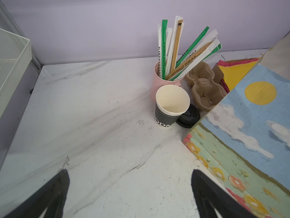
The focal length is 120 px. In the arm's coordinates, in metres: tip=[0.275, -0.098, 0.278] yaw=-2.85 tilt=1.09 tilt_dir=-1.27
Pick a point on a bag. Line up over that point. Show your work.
Bag: pixel (261, 132)
Going straight down, the gripper lands at: (132, 194)
Offset right in the image: about 0.182 m
Offset up in the image: about 0.057 m
Image right, in the arm's axes = (cos(yaw), sin(yaw)) = (cos(-2.85), sin(-2.85)) = (-0.958, -0.287)
Image up, in the arm's axes = (-sin(yaw), cos(yaw)) = (0.287, -0.958)
Move = offset right * image right + offset up * image up = 0.182 * (-0.958, -0.287) + 0.057 * (0.287, -0.958) = (-0.158, -0.107) m
Goal = tip + move = (0.275, -0.098) + (-0.158, -0.107) = (0.117, -0.205) m
Length of the move = sqrt((-0.158)^2 + (-0.107)^2) = 0.191 m
Lined up to begin with (within 0.02 m)? 0.191 >= 0.02, so no
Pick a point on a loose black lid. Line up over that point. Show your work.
Loose black lid: pixel (189, 116)
Going straight down, the gripper lands at: (132, 194)
Offset right in the image: about 0.185 m
Offset up in the image: about 0.191 m
Image right, in the arm's axes = (cos(yaw), sin(yaw)) = (cos(-2.85), sin(-2.85)) = (-0.958, -0.287)
Image up, in the arm's axes = (-sin(yaw), cos(yaw)) = (0.287, -0.958)
Move = offset right * image right + offset up * image up = 0.185 * (-0.958, -0.287) + 0.191 * (0.287, -0.958) = (-0.122, -0.236) m
Goal = tip + move = (0.275, -0.098) + (-0.122, -0.236) = (0.153, -0.334) m
Length of the move = sqrt((-0.122)^2 + (-0.236)^2) = 0.266 m
Lined up to begin with (within 0.02 m)? 0.266 >= 0.02, so no
